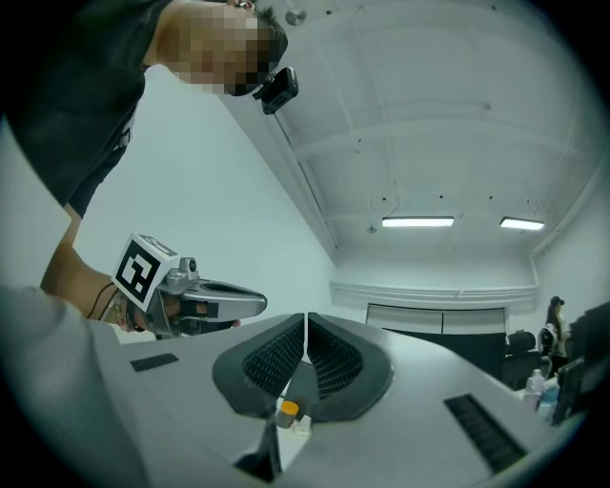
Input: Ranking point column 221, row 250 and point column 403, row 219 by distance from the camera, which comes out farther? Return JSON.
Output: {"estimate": "point column 403, row 219"}
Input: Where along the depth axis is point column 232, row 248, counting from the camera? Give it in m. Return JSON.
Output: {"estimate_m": 1.08}
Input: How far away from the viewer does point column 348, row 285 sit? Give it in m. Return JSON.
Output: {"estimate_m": 3.02}
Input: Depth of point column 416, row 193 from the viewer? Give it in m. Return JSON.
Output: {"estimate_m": 2.03}
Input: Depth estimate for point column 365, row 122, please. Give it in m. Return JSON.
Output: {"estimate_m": 1.48}
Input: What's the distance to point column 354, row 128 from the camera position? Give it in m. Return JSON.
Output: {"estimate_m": 1.60}
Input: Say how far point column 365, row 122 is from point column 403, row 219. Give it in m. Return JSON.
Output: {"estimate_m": 1.49}
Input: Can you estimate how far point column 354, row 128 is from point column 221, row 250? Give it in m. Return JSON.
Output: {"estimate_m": 2.15}
